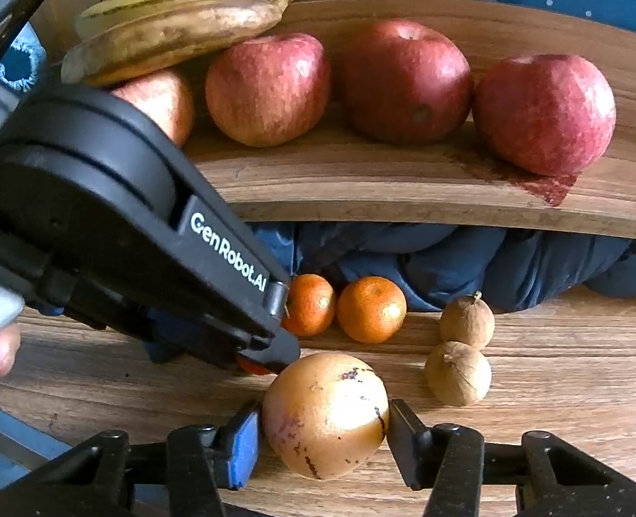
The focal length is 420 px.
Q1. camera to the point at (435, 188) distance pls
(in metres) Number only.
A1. 0.173

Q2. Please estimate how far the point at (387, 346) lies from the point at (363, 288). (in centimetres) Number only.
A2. 3.1

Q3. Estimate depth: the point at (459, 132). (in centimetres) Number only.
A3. 20.5

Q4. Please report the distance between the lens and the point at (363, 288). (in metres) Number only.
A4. 0.190

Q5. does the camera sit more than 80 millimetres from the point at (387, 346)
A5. Yes.

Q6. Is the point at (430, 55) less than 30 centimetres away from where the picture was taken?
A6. Yes.

